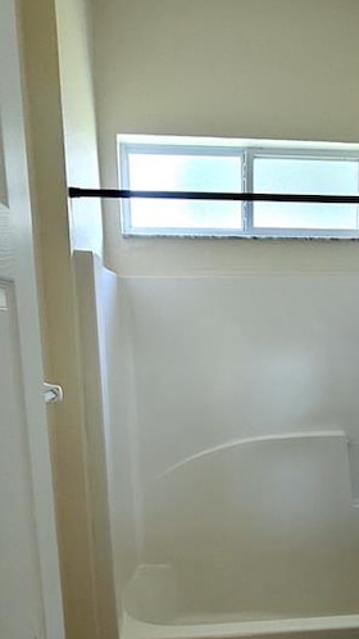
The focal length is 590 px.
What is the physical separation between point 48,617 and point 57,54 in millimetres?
1523

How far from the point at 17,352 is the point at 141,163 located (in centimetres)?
198

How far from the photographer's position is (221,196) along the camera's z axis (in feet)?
6.99

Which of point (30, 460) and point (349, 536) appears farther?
point (349, 536)

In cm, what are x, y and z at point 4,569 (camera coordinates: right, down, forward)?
(-24, 34, 78)

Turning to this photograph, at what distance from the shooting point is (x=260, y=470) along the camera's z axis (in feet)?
8.65

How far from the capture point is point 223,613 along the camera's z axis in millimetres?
2493

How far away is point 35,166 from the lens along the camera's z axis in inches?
74.2

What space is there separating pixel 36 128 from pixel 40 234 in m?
0.27

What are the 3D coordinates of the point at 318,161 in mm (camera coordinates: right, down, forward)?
(625, -652, 2802)

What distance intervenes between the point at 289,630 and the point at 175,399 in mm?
1132

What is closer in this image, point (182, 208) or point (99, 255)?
point (99, 255)

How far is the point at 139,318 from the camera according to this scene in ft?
8.78

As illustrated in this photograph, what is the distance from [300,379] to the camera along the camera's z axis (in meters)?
2.70

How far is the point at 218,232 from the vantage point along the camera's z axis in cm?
274

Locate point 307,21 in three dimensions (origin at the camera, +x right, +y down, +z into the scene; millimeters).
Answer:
(533, -1131, 2700)

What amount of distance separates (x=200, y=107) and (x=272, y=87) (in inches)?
12.0

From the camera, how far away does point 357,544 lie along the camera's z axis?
2.57 m

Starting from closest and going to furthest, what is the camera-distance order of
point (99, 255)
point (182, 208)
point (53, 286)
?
point (53, 286) < point (99, 255) < point (182, 208)

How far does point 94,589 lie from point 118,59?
2.02m

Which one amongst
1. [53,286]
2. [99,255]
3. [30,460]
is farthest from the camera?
[99,255]

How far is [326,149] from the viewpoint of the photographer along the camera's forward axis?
9.10 ft

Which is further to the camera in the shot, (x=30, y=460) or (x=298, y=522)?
(x=298, y=522)
